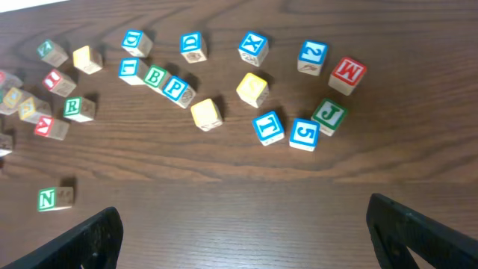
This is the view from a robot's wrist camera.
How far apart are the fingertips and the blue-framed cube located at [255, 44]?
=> Something like 27.7 cm.
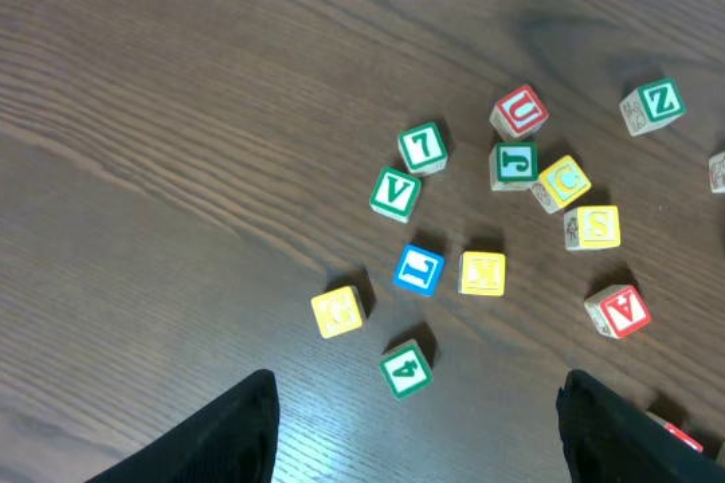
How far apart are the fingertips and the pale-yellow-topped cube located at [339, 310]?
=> Something like 22.2 cm.
